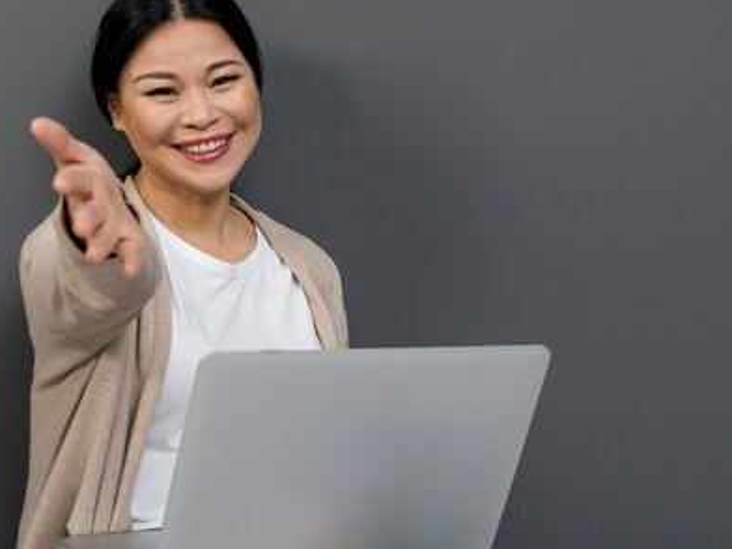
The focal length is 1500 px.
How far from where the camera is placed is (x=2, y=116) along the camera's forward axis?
1830 millimetres

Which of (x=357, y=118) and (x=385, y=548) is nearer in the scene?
(x=385, y=548)

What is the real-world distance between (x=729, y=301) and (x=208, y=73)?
862 mm

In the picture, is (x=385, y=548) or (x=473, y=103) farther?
(x=473, y=103)

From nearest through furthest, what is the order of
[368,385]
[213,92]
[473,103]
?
[368,385], [213,92], [473,103]

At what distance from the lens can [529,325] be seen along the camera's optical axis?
2.04 m

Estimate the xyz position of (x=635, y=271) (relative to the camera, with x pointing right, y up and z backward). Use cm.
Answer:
(38, 0, -208)

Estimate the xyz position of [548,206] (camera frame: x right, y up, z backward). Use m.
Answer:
(0.25, 0.09, -2.05)

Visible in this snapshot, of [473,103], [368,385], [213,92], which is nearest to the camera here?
[368,385]

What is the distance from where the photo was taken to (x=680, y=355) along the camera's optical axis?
2101 mm

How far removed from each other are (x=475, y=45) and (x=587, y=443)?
22.5 inches

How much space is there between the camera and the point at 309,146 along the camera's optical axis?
1949 millimetres

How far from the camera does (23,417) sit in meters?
1.85

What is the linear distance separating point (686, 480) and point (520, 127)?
22.0 inches

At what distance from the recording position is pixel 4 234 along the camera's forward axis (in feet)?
6.03

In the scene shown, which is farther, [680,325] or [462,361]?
[680,325]

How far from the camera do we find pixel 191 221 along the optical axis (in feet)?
5.60

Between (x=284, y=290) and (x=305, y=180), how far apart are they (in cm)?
26

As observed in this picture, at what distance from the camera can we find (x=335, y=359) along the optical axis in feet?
4.06

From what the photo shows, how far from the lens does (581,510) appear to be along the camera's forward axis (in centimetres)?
209

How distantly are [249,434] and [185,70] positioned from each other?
57cm

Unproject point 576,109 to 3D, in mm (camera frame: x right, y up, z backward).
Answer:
(288, 226, -2042)

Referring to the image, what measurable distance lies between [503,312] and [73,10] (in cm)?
69
